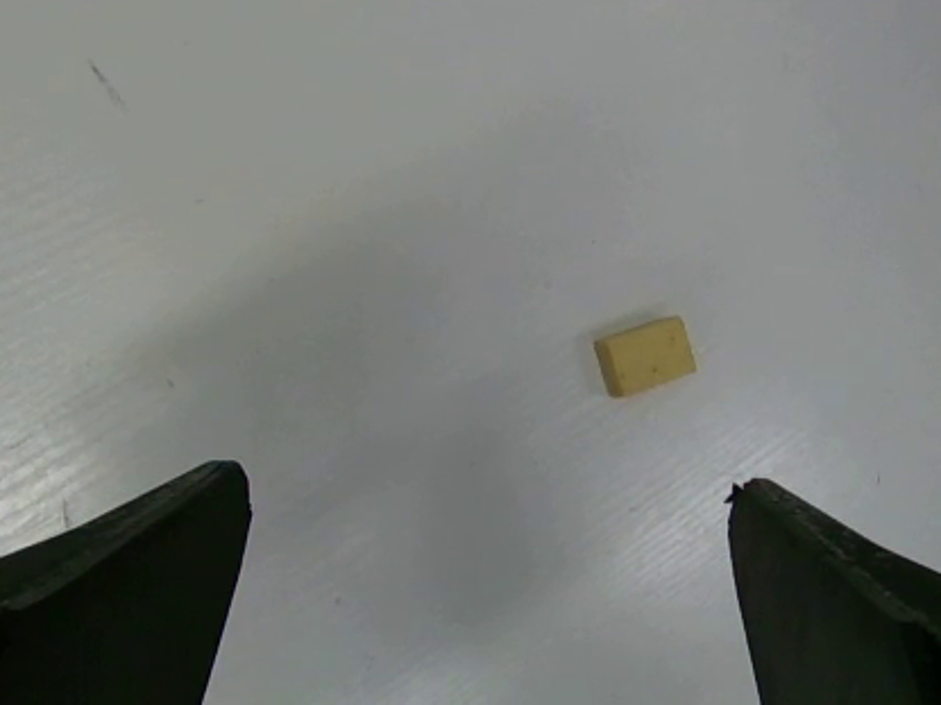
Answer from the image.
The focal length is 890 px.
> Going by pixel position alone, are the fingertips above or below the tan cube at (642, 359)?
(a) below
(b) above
a
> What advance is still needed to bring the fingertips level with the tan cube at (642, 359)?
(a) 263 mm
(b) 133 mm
b
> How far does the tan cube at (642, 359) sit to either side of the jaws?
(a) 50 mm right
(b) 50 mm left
a
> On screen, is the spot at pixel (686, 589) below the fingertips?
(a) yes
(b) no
a
